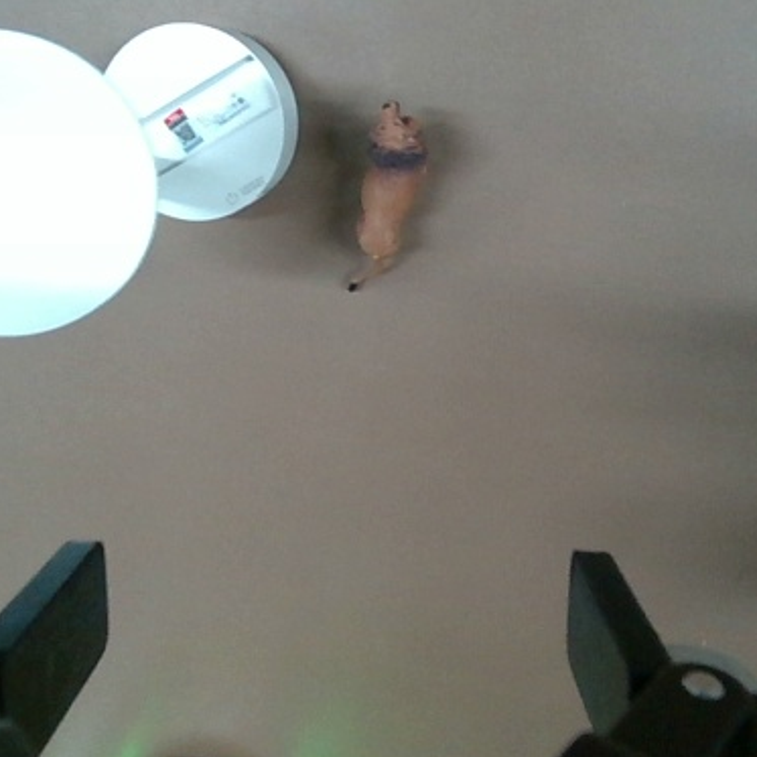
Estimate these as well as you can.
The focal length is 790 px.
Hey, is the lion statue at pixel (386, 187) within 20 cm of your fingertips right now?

nope

